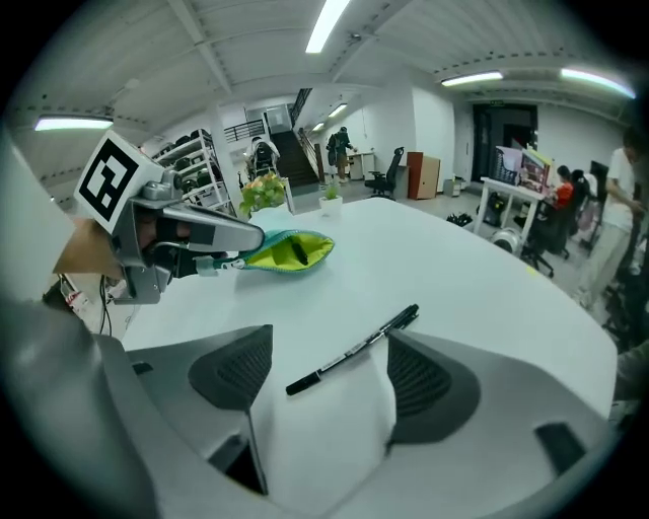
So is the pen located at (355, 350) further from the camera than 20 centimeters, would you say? no
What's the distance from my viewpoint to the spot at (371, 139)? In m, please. 3.366 meters
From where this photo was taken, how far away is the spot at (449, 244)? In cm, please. 23.3 centimeters
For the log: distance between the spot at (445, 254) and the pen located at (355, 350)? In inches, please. 8.3 inches
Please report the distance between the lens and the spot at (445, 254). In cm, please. 21.4 centimeters
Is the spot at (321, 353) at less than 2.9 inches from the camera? no
